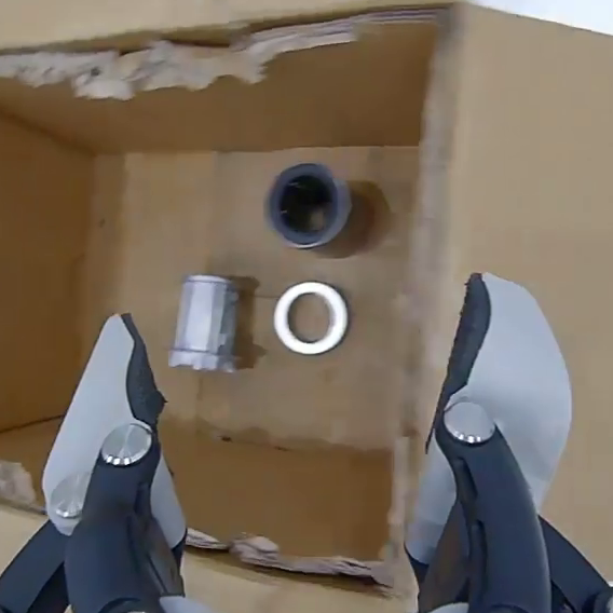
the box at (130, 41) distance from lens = 241 mm.
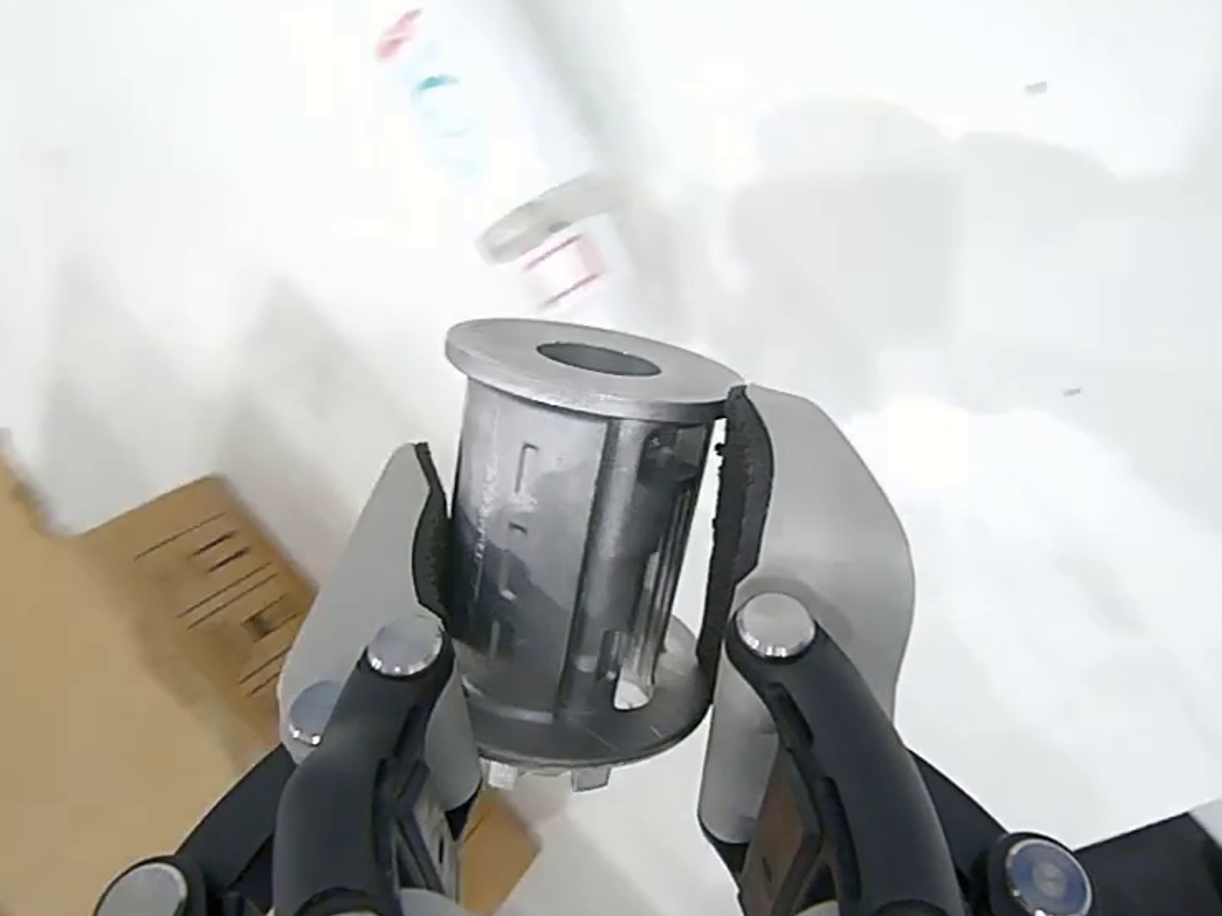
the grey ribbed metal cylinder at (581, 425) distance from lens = 104 mm.
